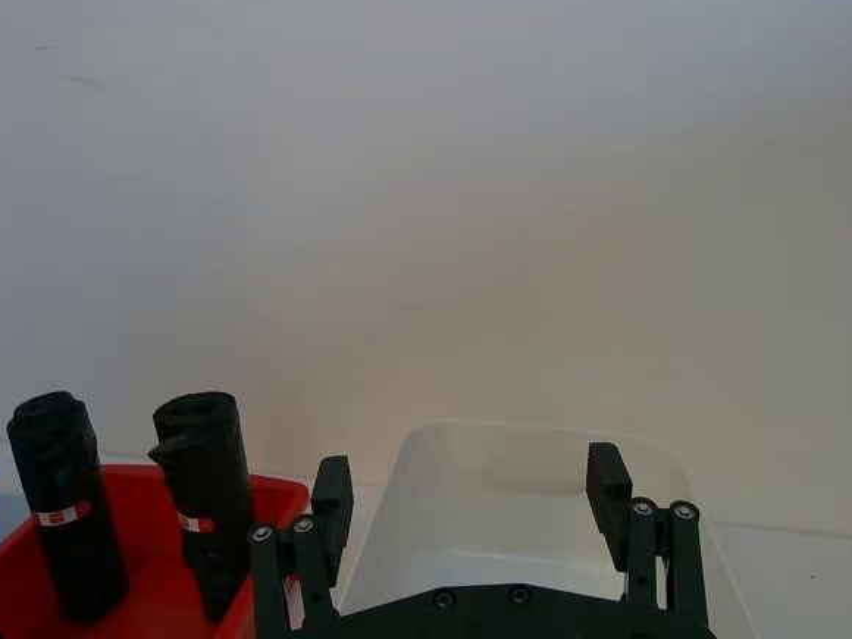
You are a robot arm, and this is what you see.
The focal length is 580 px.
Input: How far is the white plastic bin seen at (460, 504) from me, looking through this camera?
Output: 17.5 inches
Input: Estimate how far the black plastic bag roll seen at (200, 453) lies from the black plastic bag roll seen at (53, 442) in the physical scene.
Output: 3.6 inches
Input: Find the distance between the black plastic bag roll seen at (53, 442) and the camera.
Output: 13.6 inches
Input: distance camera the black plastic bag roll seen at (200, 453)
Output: 13.3 inches
